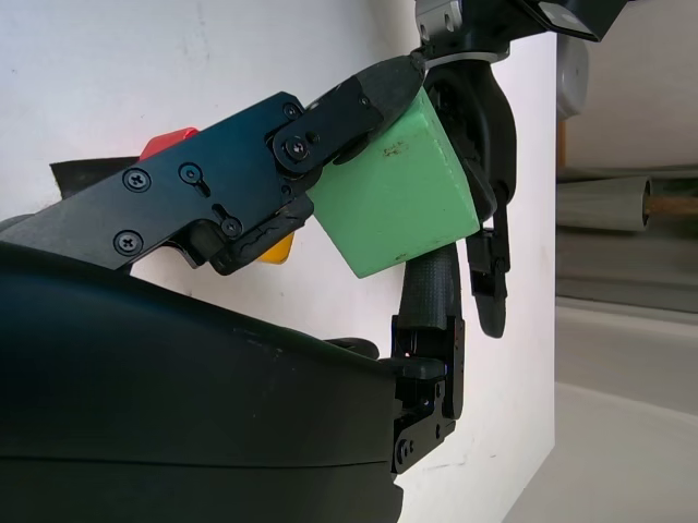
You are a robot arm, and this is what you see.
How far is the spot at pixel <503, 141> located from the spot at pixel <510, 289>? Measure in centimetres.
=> 38.4 centimetres
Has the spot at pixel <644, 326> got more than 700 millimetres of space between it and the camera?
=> yep
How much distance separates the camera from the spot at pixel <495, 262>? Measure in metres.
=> 0.326 metres
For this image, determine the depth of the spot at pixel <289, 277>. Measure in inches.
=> 13.2 inches
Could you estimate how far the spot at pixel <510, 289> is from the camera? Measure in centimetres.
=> 63.3 centimetres
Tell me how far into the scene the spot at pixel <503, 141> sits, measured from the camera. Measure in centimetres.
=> 29.2 centimetres
